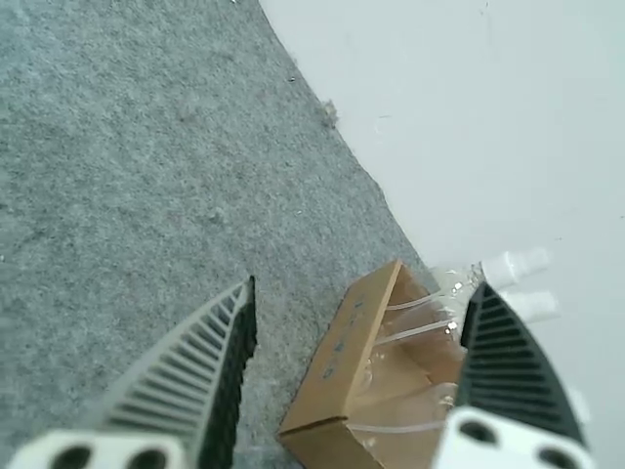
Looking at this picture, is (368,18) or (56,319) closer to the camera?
(56,319)

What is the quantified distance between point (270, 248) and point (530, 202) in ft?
0.937

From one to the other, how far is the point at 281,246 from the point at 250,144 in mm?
80

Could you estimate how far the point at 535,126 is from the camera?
41.2 cm

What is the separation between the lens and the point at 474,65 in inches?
16.81

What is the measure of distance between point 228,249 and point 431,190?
0.295 meters

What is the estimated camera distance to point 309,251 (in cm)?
31.0

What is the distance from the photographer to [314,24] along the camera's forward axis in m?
0.504

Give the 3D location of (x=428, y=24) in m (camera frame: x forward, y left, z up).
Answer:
(0.440, -0.114, 0.211)

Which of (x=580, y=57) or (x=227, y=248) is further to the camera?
(x=580, y=57)

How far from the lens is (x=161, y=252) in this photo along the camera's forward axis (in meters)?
0.228

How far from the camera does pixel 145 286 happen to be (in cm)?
21.4

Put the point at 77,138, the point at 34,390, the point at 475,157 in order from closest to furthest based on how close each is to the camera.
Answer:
the point at 34,390 < the point at 77,138 < the point at 475,157

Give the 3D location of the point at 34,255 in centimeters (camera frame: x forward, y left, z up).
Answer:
(19.1, 12.1, -0.8)

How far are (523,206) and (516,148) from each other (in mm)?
58

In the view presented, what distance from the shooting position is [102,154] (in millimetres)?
230

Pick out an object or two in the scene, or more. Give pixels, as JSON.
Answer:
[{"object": "cardboard box", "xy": [338, 376]}]

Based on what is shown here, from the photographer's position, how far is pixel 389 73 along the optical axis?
1.565 ft
